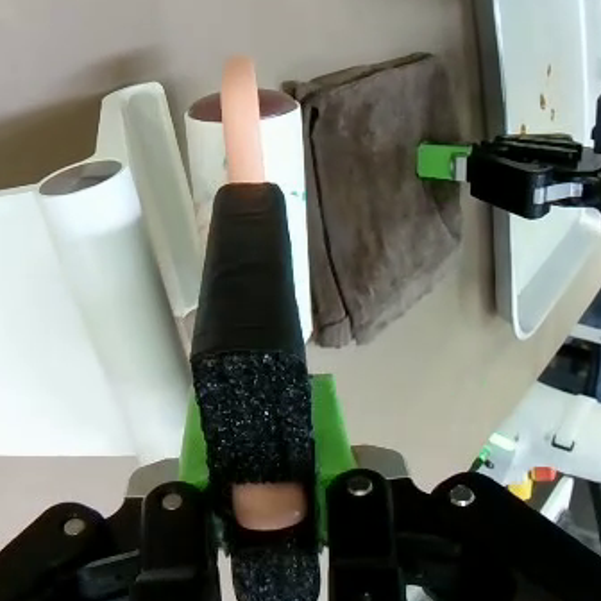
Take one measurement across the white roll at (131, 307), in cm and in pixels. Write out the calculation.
Real size ≈ 2.3 cm
Edge pixels: (86, 323), (164, 297)
Size in pixels = √((164 − 86)² + (323 − 297)²) = 82 px
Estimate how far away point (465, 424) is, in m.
0.59
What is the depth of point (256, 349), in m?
0.10
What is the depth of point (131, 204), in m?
0.16
